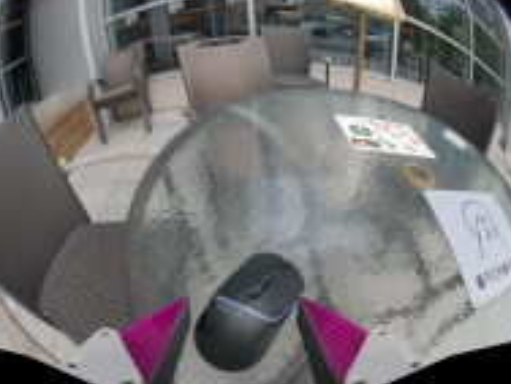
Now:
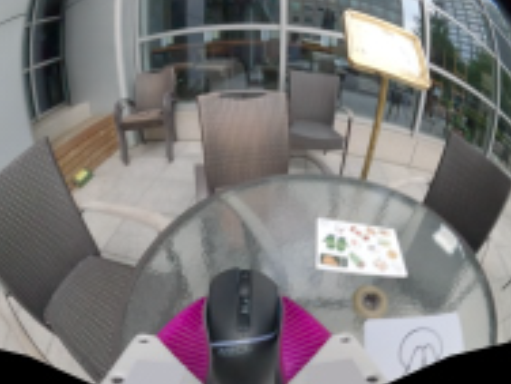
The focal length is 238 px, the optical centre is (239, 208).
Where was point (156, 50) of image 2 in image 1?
[121, 29]
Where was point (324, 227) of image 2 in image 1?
[344, 120]
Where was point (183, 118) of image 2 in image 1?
[156, 89]
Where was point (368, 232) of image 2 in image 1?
[386, 125]
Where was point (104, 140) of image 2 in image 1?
[79, 125]
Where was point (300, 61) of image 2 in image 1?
[267, 21]
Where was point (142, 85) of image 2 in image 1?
[112, 63]
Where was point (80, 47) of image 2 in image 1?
[45, 42]
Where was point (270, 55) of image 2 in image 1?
[238, 17]
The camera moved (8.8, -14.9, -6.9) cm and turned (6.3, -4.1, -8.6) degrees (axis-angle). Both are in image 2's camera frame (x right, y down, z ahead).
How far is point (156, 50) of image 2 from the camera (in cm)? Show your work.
In image 1: (121, 29)
Lens distortion: too large to triangulate
Depth by eye ~ 250.9 cm
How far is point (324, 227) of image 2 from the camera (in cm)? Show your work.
In image 1: (344, 120)
Lens distortion: too large to triangulate
Depth by eye ~ 53.5 cm
